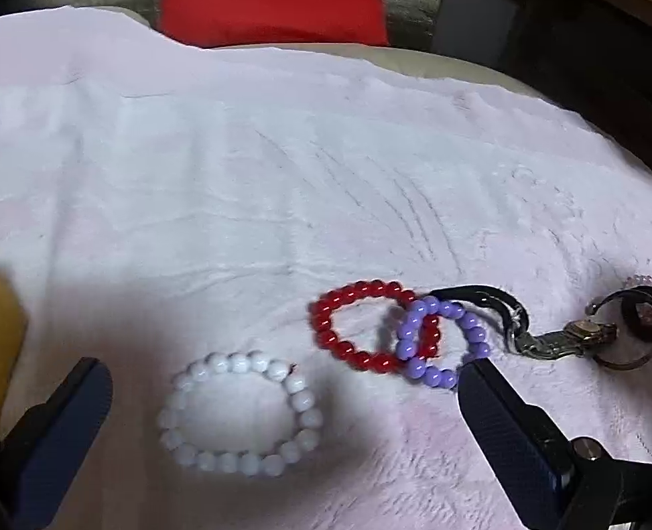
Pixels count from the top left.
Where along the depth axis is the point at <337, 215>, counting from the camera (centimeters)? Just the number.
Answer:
26.2
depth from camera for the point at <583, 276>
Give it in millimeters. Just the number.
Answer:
262
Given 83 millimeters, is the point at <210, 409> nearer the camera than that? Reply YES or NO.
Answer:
NO.
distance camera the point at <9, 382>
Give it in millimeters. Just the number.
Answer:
153
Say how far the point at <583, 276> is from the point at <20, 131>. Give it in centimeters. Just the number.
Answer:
52.6
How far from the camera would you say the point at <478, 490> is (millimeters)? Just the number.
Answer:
156
